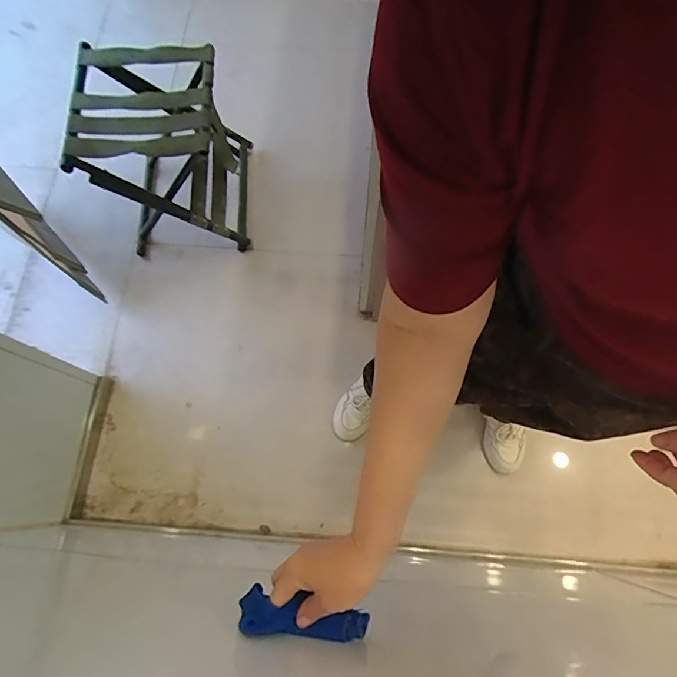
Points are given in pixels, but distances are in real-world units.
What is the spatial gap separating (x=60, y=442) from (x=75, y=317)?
0.352m

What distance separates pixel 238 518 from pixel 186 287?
1.917 ft

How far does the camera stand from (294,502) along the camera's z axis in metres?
1.082

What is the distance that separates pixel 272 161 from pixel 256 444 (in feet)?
2.807

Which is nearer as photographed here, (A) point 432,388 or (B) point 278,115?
(A) point 432,388

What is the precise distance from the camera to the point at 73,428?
1.033m

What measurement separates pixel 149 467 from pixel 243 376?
310 mm

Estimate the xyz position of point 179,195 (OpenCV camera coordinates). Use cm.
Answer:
(-36.9, -33.3, 105.9)

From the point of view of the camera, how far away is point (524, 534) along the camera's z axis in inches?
41.30

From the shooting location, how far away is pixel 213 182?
1185 millimetres

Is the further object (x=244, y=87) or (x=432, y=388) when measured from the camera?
(x=244, y=87)

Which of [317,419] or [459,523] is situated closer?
[459,523]

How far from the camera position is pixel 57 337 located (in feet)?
3.879

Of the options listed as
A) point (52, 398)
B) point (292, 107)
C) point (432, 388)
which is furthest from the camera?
point (292, 107)

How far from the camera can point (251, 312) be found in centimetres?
117.9

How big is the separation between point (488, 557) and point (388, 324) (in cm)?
86.9

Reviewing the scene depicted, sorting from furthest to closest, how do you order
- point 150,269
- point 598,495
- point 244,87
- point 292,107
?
point 292,107 > point 244,87 > point 150,269 > point 598,495

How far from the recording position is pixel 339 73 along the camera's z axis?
1225 millimetres

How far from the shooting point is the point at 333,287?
120.9cm

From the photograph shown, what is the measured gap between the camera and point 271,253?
1254 mm

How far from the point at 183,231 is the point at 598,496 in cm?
120.0

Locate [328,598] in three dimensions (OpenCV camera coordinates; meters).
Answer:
(-0.008, 0.223, 0.391)

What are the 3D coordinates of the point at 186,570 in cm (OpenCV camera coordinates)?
(-31.5, 47.9, 94.2)
